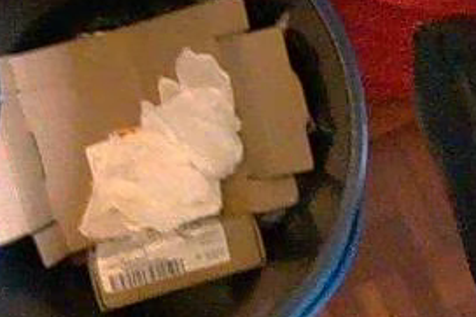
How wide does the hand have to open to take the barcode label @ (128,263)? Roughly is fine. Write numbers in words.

thirty-three millimetres

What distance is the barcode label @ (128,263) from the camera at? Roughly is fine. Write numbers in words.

five hundred five millimetres

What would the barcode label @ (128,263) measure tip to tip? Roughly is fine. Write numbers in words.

ninety-six millimetres

